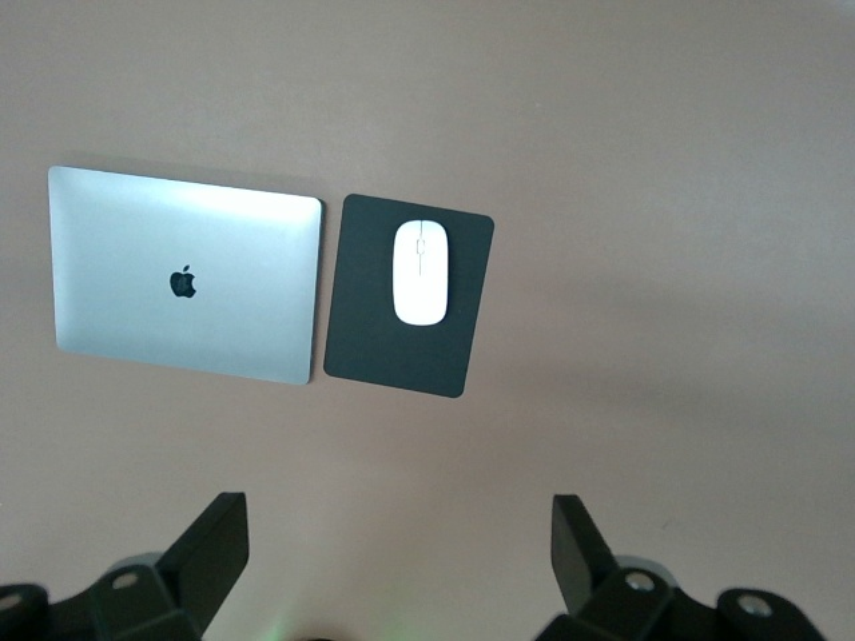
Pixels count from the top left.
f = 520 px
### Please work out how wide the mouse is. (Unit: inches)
2.3

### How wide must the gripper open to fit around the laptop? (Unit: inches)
8.3

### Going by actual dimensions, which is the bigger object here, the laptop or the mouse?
laptop

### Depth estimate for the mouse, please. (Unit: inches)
21.5

